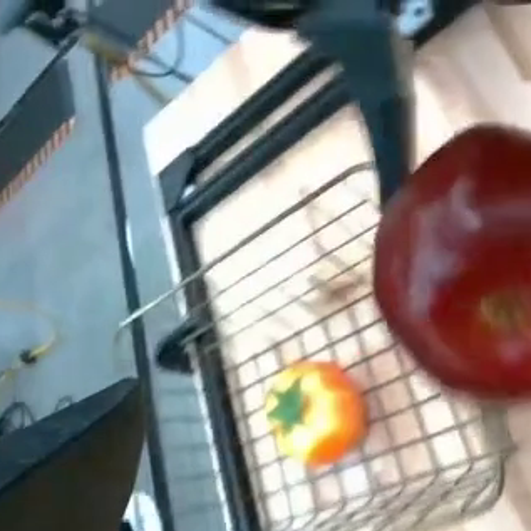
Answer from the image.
<question>Before I do anything, I need to know how wide the orange tomato @ (317, 411) is. Use metres.</question>
<answer>Roughly 0.072m</answer>
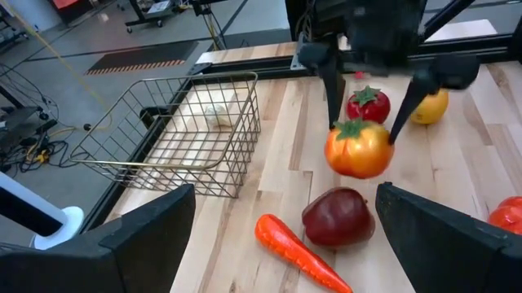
<question>Before I do anything, I need to know how wide the dark red apple @ (338, 218) is. Use metres.</question>
<answer>Roughly 0.078m</answer>
